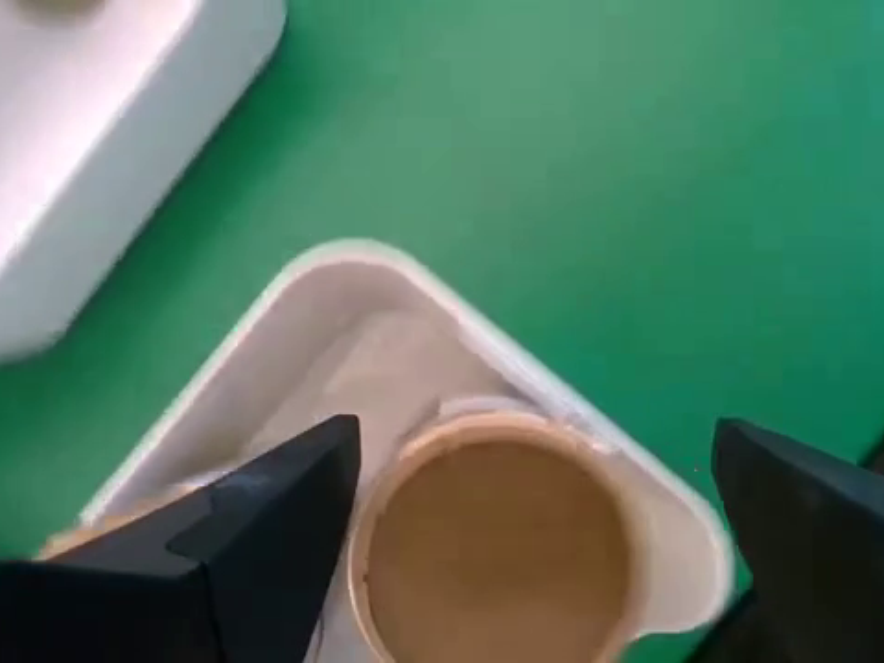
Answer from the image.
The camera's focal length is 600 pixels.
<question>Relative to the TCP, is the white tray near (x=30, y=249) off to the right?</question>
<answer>No.</answer>
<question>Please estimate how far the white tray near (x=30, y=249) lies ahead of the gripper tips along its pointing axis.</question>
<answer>83 mm.</answer>
